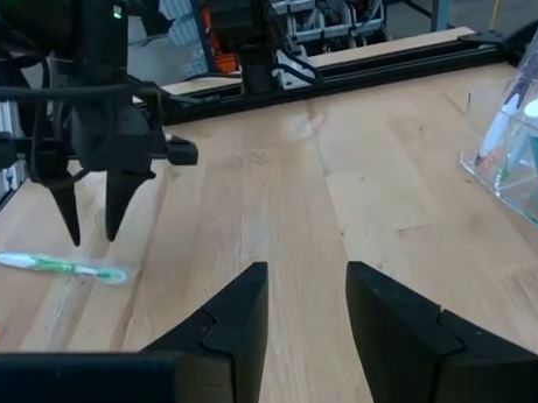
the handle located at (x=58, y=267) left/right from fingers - Left: 0.223 m.
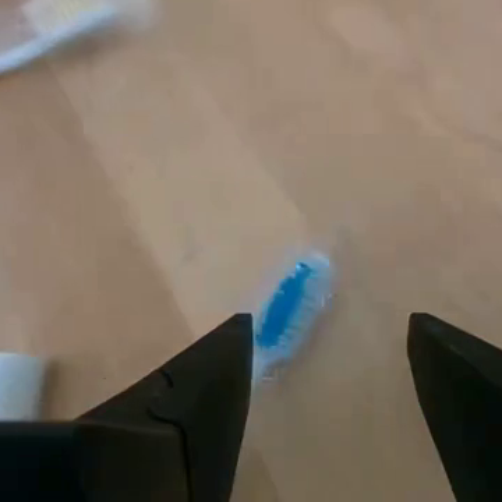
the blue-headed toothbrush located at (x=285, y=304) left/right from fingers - Left: 0.011 m.
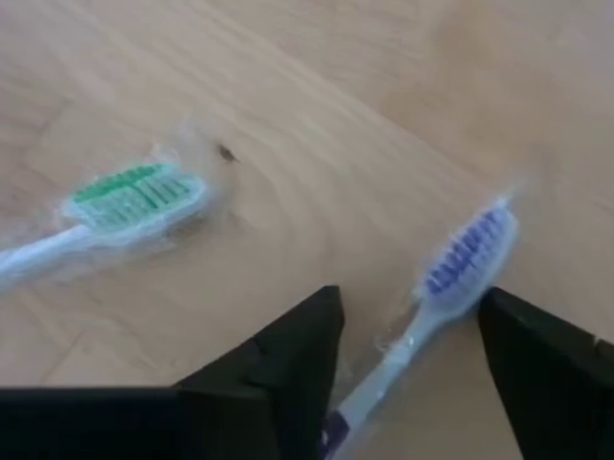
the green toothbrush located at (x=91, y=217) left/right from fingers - Left: 0.073 m.
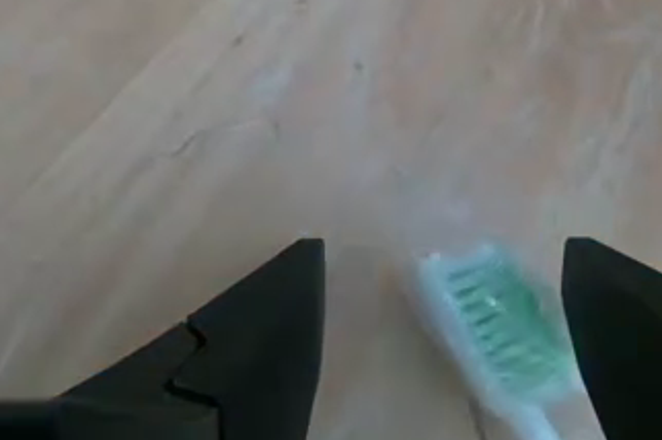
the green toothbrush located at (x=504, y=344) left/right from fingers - Right: 0.011 m.
